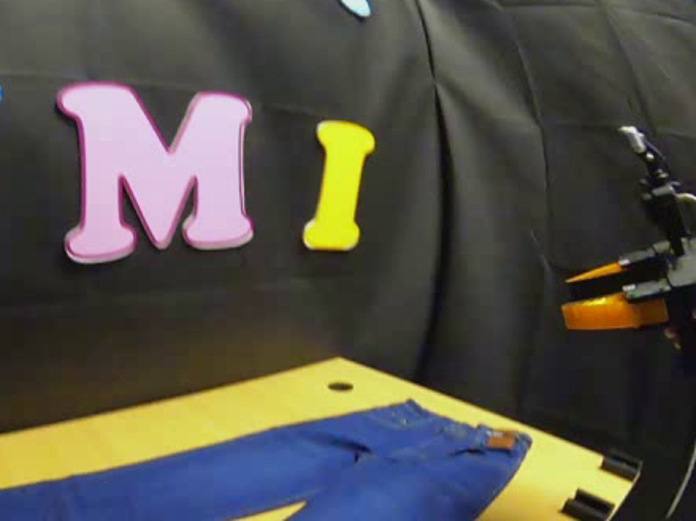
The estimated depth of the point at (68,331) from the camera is 0.747 m.
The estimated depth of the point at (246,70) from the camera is 0.988 m.
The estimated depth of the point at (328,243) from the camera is 1.215 m.
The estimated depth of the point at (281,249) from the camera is 1.101 m.
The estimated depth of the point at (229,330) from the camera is 1.020 m.
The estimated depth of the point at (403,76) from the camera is 1.422 m.
